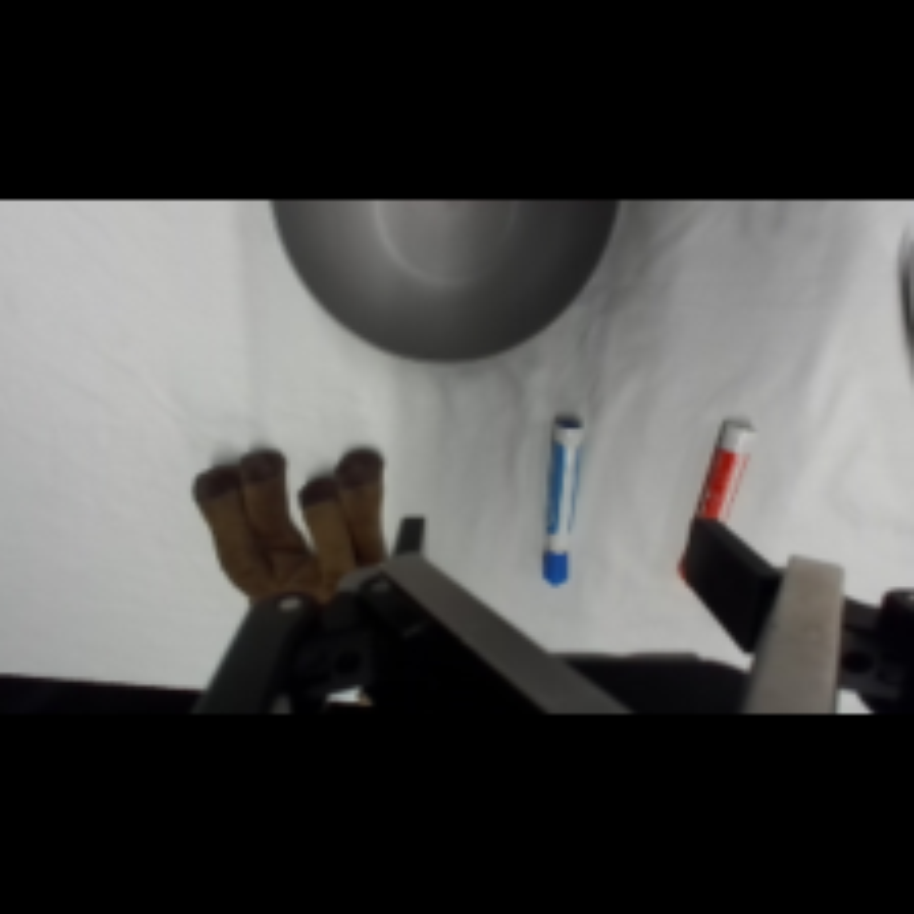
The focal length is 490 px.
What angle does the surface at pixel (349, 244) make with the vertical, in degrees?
40
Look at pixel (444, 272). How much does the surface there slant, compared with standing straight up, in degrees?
84
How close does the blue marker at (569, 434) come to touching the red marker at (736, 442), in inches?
3.4
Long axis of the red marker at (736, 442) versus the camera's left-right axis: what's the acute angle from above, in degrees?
84
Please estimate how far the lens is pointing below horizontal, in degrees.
71
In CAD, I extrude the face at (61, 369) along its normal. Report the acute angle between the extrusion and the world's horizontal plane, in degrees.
90
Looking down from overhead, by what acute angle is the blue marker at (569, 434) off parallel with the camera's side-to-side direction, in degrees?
90
